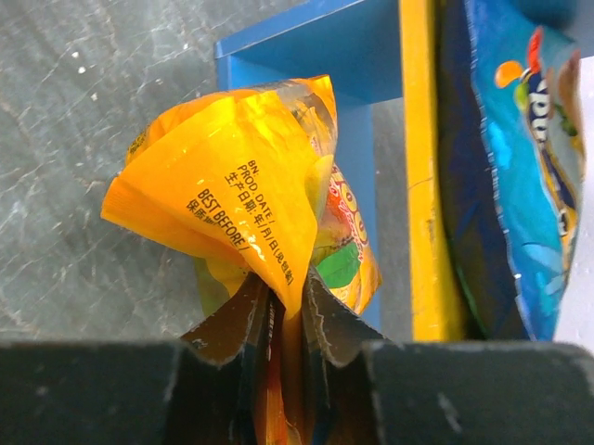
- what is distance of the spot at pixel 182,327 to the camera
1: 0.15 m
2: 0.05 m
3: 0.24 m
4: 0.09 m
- 3
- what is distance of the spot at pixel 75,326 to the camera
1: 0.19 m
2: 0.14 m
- 1
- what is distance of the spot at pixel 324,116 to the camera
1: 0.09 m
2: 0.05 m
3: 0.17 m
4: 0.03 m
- 3
